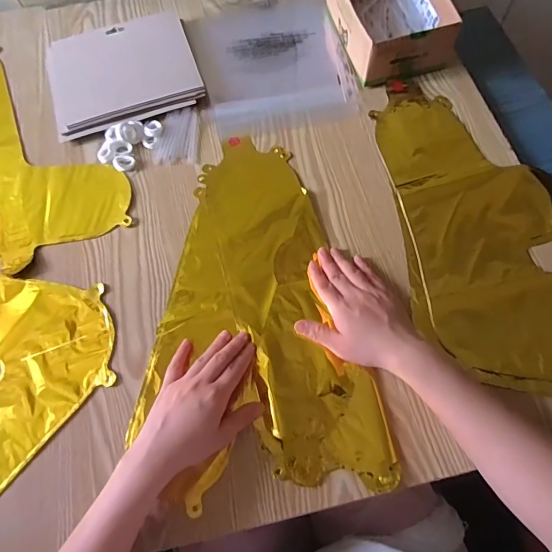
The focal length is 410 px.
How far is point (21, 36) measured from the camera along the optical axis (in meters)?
0.66

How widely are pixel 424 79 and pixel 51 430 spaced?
64.6 cm

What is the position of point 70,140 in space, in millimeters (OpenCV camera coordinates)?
(-284, -187, 572)

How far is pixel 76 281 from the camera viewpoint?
1.624 ft

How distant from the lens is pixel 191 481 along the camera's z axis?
0.41 metres

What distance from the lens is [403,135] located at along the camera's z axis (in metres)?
0.55

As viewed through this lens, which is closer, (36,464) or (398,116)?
(36,464)

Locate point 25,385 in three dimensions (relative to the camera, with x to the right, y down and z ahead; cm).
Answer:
(-27.4, 12.0, 45.1)

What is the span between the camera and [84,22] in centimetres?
66.2

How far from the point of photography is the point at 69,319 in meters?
0.47

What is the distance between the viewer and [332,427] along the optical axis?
16.24 inches

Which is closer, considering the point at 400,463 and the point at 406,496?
the point at 400,463

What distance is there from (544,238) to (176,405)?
1.468 feet

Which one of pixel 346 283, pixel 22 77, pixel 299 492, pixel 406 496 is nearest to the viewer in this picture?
pixel 299 492

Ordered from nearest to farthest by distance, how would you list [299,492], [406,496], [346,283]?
[299,492], [346,283], [406,496]

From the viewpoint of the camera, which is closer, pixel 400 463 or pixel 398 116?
pixel 400 463

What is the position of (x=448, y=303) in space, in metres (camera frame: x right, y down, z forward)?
(0.191, 0.030, 0.458)

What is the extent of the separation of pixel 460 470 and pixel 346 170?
362mm

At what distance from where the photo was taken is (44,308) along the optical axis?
48.5 cm

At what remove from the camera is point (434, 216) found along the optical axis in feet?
1.64

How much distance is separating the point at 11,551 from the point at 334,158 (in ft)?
1.81

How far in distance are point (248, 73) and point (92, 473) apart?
0.56 meters

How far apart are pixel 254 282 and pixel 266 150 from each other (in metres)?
0.19
